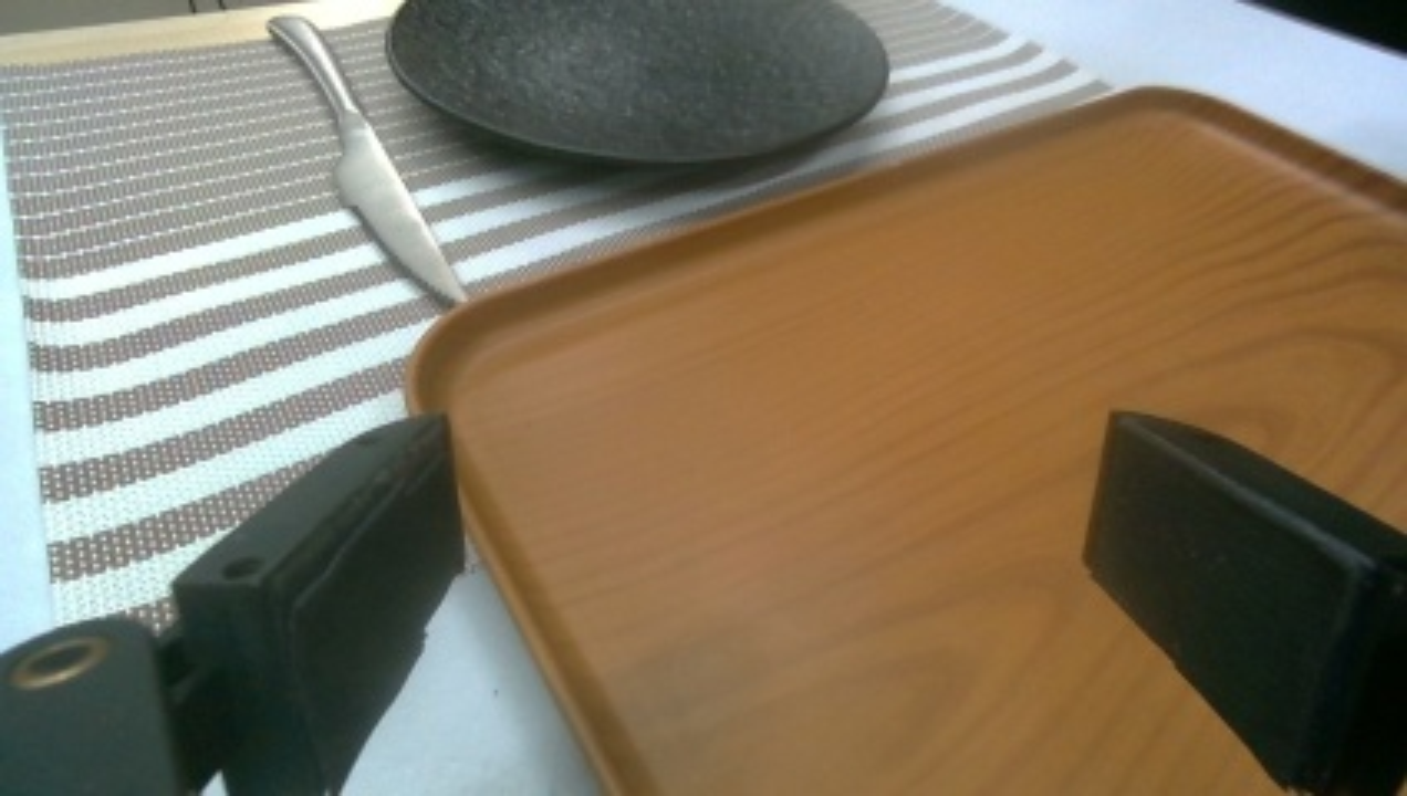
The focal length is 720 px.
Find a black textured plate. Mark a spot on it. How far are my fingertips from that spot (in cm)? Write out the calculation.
Where the fingertips would meet: at (765, 446), depth: about 11.4 cm
Black textured plate: at (622, 81), depth: about 29.6 cm
Ahead = object depth - fingertip depth = 29.6 - 11.4 = 18.2 cm
Right of the fingertips: about -4.3 cm
Down from the fingertips: about -13.8 cm
Distance = sqrt(ahead^2 + right^2 + down^2) = sqrt(18.2^2 + (-4.3)^2 + (-13.8)^2) = 23.2 cm
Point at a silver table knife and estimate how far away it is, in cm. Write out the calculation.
Location: (373, 190)
Edge pixels: (337, 176), (383, 150)
Size in the image = sqrt((383 - 337)^2 + (176 - 150)^2) = 53 px
True size: about 1.9 cm
Depth = focal length * true size / size in the image = 720 * 1.9 / 53 = 25.8 cm
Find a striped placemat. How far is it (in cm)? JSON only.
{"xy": [227, 323], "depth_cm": 20.5}
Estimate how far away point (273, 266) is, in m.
0.22
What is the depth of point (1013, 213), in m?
0.27
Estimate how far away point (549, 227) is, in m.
0.25
